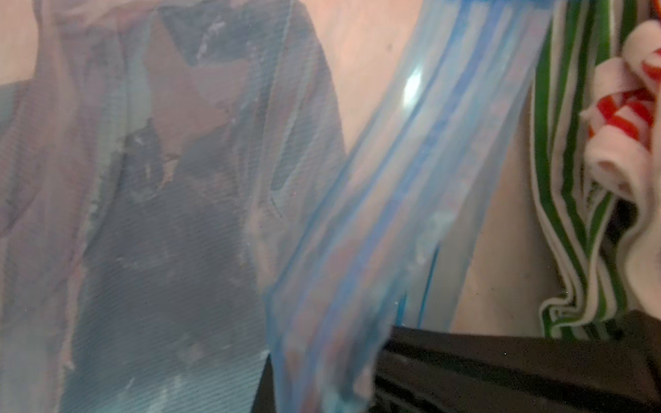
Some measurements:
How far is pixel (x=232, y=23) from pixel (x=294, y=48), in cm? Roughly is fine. 2 cm.
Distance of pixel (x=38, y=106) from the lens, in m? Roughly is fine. 0.09 m.
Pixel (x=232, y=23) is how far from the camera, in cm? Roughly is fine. 11 cm.
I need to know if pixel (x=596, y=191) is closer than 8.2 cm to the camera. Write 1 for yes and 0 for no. 0
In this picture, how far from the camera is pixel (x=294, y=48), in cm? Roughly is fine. 12 cm.
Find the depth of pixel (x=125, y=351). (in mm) 102 mm.
